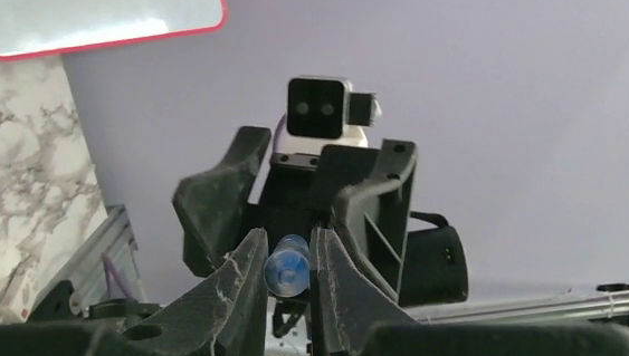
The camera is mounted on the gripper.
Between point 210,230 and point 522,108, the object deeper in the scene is point 522,108.
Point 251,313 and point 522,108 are 30.8 inches apart.
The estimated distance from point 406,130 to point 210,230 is 23.5 inches.
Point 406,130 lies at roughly 30.9 inches from the camera.
